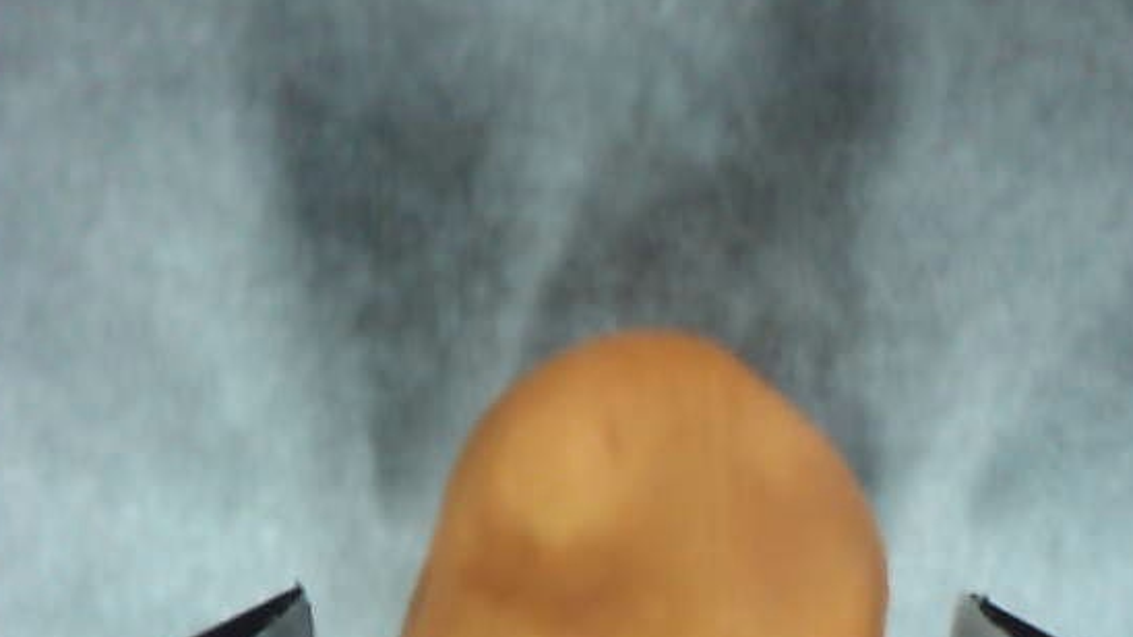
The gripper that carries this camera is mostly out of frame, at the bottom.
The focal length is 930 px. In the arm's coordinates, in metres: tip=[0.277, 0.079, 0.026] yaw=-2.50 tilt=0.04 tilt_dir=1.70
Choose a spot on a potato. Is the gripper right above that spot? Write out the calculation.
Potato: at (639, 633)
Going straight down, the gripper lands at: (648, 613)
Error right in the picture ≈ -0.001 m
Error up in the picture ≈ 0.022 m, ignoring height (the point only appears below the landing spot because of the viewpoint)
Picture right, in the arm's axes = (cos(yaw), sin(yaw)) = (cos(-2.50), sin(-2.50)) = (-0.801, -0.598)
Picture up, in the arm's axes = (-sin(yaw), cos(yaw)) = (0.598, -0.801)
Move = error right · picture right + error up · picture up = -0.001 · (-0.801, -0.598) + 0.022 · (0.598, -0.801) = (0.014, -0.017) m
New position = tip + move = (0.277, 0.079) + (0.014, -0.017) = (0.291, 0.062) m
Length of the move = √(0.014² + (-0.017)²) = 0.022 m
Lined up (within 0.02 m)? 0.022 ≥ 0.02, so no
